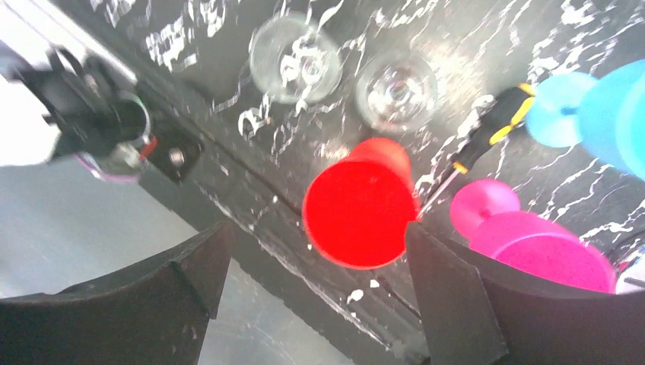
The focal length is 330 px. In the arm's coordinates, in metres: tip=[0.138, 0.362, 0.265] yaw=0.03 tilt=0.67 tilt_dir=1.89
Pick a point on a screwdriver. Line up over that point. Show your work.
Screwdriver: pixel (500, 119)
Going straight down, the gripper lands at: (337, 182)
Error right in the picture ≈ 0.142 m
Error up in the picture ≈ 0.039 m
Picture right, in the arm's axes = (cos(yaw), sin(yaw)) = (cos(0.03), sin(0.03)) = (1.000, 0.030)
Picture up, in the arm's axes = (-sin(yaw), cos(yaw)) = (-0.030, 1.000)
Move = error right × picture right + error up × picture up = 0.142 × (1.000, 0.030) + 0.039 × (-0.030, 1.000) = (0.141, 0.043) m
Goal = tip + move = (0.138, 0.362) + (0.141, 0.043) = (0.279, 0.405) m
Distance to move = √(0.141² + 0.043²) = 0.147 m
Lined up already (within 0.02 m)? 0.147 ≥ 0.02, so no
